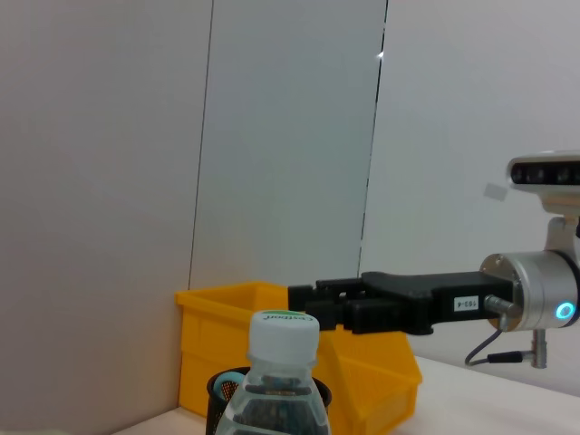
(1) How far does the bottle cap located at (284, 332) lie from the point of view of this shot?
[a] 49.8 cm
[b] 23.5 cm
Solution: b
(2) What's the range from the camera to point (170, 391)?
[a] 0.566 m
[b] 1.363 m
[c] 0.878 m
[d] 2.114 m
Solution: a
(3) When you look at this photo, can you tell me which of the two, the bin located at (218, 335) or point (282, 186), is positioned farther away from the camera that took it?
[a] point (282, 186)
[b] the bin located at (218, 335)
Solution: a
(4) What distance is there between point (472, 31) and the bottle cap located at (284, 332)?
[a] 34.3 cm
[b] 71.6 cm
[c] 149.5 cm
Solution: b
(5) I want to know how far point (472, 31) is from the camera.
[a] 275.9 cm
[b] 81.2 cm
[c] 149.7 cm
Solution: b
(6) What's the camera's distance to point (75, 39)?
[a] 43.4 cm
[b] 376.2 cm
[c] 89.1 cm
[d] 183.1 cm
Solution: a
